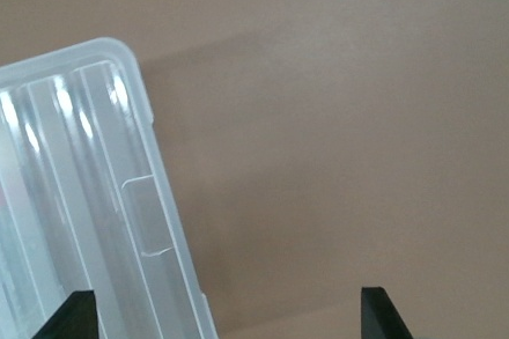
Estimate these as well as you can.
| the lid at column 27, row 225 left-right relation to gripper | Left |
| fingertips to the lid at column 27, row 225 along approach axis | 0.327 m |
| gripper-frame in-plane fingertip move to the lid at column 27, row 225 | 0.245 m left / 0.080 m down |
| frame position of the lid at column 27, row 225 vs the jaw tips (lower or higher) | Higher |
